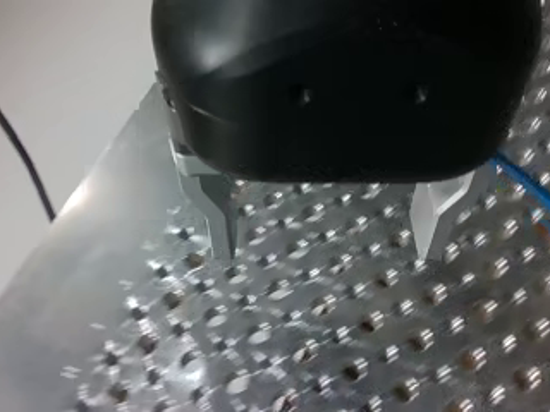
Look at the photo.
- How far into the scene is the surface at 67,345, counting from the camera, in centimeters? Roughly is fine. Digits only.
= 21
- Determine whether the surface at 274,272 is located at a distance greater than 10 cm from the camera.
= Yes
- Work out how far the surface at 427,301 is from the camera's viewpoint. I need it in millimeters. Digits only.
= 209
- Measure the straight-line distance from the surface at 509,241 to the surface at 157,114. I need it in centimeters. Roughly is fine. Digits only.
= 18
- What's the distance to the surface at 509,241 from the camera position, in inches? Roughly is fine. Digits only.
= 9
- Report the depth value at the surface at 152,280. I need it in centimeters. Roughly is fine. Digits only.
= 23
